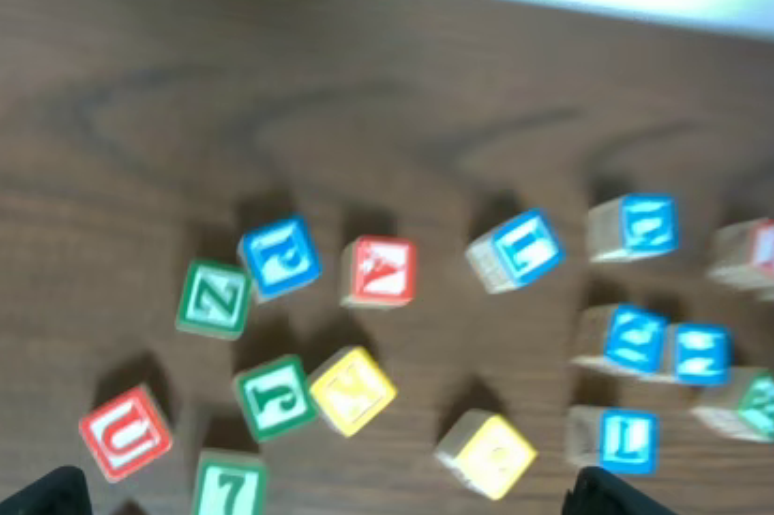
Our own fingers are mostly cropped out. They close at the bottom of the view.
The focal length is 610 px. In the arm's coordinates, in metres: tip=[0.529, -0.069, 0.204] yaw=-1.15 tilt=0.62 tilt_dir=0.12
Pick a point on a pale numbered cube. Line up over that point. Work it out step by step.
Pale numbered cube: at (482, 448)
Going straight down, the gripper lands at: (231, 408)
Gap right in the picture ≈ 0.118 m
Gap up in the picture ≈ -0.017 m
Picture right, in the arm's axes = (cos(yaw), sin(yaw)) = (cos(-1.15), sin(-1.15)) = (0.408, -0.913)
Picture up, in the arm's axes = (-sin(yaw), cos(yaw)) = (0.913, 0.408)
Move = gap right × picture right + gap up × picture up = 0.118 × (0.408, -0.913) + (-0.017) × (0.913, 0.408) = (0.033, -0.115) m
Goal = tip + move = (0.529, -0.069) + (0.033, -0.115) = (0.562, -0.184) m
Distance to move = √(0.033² + (-0.115)²) = 0.120 m
Already lined up (within 0.02 m)? 0.120 ≥ 0.02, so no
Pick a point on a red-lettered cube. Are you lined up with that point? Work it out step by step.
Red-lettered cube: at (124, 427)
Going straight down, the gripper lands at: (231, 408)
Gap right in the picture ≈ -0.048 m
Gap up in the picture ≈ -0.006 m
Picture right, in the arm's axes = (cos(yaw), sin(yaw)) = (cos(-1.15), sin(-1.15)) = (0.408, -0.913)
Picture up, in the arm's axes = (-sin(yaw), cos(yaw)) = (0.913, 0.408)
Move = gap right × picture right + gap up × picture up = -0.048 × (0.408, -0.913) + (-0.006) × (0.913, 0.408) = (-0.025, 0.041) m
Goal = tip + move = (0.529, -0.069) + (-0.025, 0.041) = (0.504, -0.028) m
Distance to move = √((-0.025)² + 0.041²) = 0.048 m
Lined up (within 0.02 m)? 0.048 ≥ 0.02, so no
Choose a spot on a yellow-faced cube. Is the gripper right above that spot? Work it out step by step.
Yellow-faced cube: at (353, 390)
Going straight down, the gripper lands at: (231, 408)
Gap right in the picture ≈ 0.054 m
Gap up in the picture ≈ 0.011 m
Picture right, in the arm's axes = (cos(yaw), sin(yaw)) = (cos(-1.15), sin(-1.15)) = (0.408, -0.913)
Picture up, in the arm's axes = (-sin(yaw), cos(yaw)) = (0.913, 0.408)
Move = gap right × picture right + gap up × picture up = 0.054 × (0.408, -0.913) + 0.011 × (0.913, 0.408) = (0.032, -0.045) m
Goal = tip + move = (0.529, -0.069) + (0.032, -0.045) = (0.561, -0.114) m
Distance to move = √(0.032² + (-0.045)²) = 0.055 m
Lined up (within 0.02 m)? 0.055 ≥ 0.02, so no
